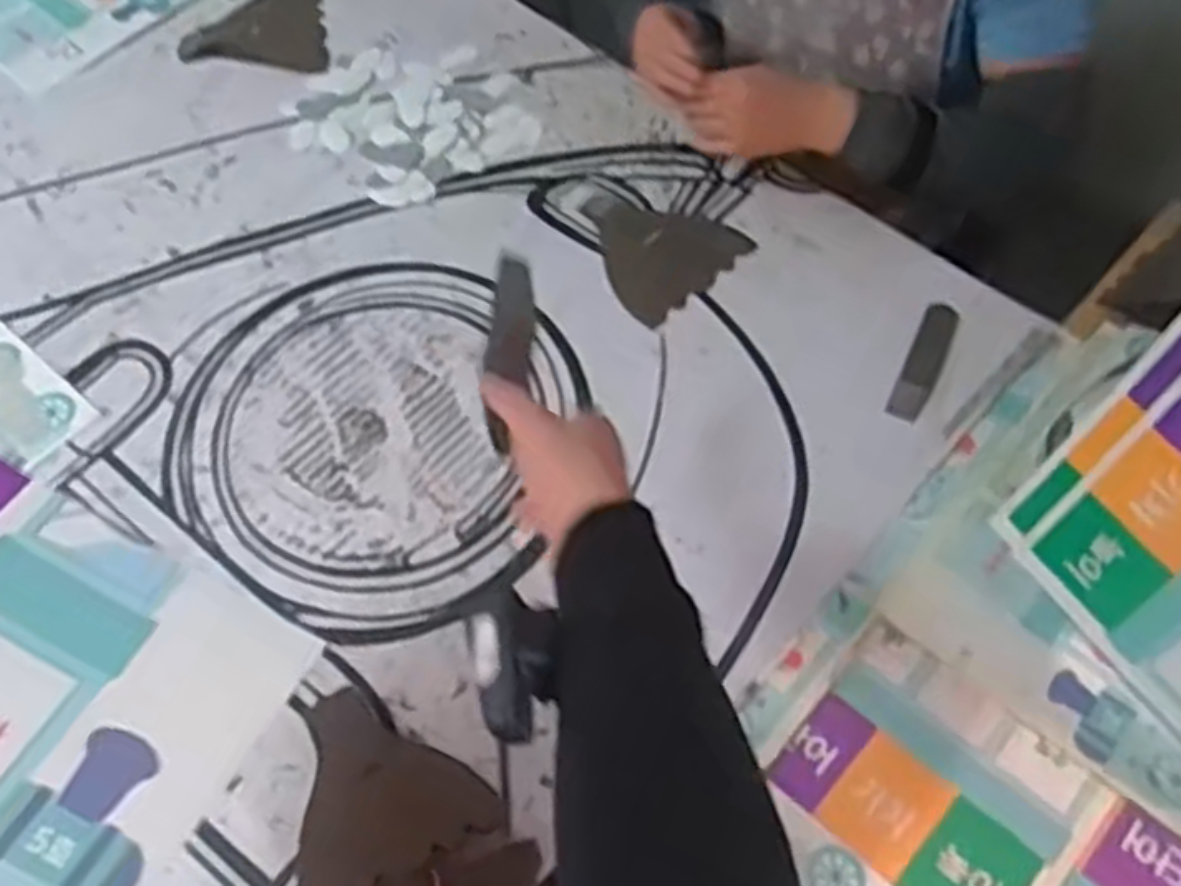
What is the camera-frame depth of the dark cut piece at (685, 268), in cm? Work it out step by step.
Opposite edges: (631, 316), (735, 229)
Real size parallel to the image plane ≈ 13.5 cm
Apparent size = √((735 - 631)² + (316 - 229)²) = 136 px
Focal length ≈ 1090 px
Depth = focal length · real size / apparent size = 1090 · 13.5 / 136 = 108.2 cm
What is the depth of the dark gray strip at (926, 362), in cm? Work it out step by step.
Opposite edges: (948, 304), (900, 419)
Real size parallel to the image plane ≈ 11.7 cm
Apparent size = √((948 - 900)² + (419 - 304)²) = 125 px
Depth = focal length · real size / apparent size = 1090 · 11.7 / 125 = 102.0 cm
